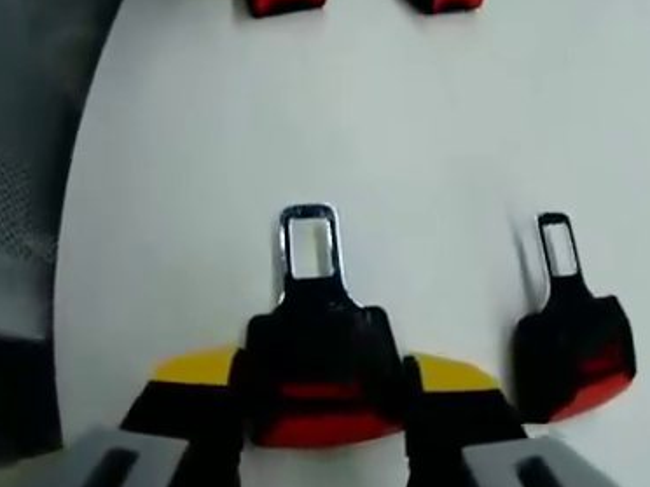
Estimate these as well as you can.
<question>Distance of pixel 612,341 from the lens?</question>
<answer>0.108 metres</answer>
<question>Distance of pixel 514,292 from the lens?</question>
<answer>0.146 metres</answer>
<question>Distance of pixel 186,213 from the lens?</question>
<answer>0.151 metres</answer>
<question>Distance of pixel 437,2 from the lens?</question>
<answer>0.190 metres</answer>
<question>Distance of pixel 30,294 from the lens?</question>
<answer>0.130 metres</answer>
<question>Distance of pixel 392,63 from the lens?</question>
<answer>0.186 metres</answer>
